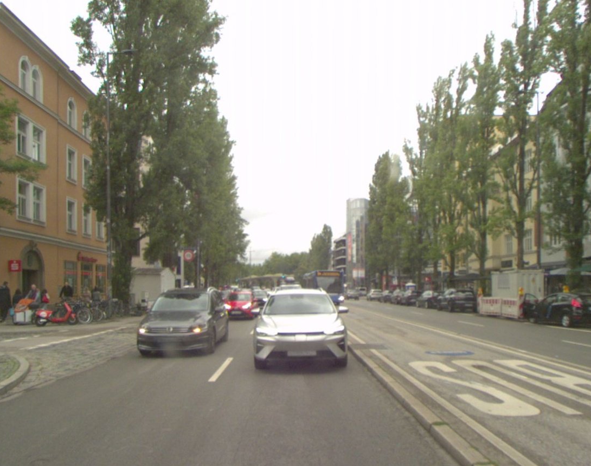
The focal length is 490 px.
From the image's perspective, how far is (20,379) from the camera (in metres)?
8.58

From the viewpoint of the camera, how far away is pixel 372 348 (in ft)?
39.6

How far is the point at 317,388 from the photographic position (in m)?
7.80

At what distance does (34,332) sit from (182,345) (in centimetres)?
1094

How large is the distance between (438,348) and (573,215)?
20346mm

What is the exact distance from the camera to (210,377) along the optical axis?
9115mm

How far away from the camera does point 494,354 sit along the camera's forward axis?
10.8m

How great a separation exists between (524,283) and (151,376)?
21.0m

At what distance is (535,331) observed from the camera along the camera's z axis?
1846 cm

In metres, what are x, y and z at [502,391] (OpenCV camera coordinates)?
(3.00, 2.33, 7.01)

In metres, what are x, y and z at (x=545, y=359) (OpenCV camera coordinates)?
(5.68, 2.90, 11.07)

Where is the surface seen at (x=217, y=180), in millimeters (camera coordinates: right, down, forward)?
(-6276, -4041, 40289)

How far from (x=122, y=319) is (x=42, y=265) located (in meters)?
9.35

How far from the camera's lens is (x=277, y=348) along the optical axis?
844 centimetres

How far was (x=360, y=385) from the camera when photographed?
26.2 ft

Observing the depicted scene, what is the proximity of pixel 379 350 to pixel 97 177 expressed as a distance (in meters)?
20.8

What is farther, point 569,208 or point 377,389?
point 569,208

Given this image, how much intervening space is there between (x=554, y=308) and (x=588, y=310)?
1976mm

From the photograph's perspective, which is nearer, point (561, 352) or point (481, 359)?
point (481, 359)

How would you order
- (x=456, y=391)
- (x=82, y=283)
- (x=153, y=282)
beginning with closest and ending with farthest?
(x=456, y=391) → (x=153, y=282) → (x=82, y=283)

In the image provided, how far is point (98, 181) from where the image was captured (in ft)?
95.6

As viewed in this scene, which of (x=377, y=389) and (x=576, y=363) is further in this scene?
(x=576, y=363)

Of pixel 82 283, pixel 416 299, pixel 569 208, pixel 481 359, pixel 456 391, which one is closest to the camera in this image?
pixel 456 391
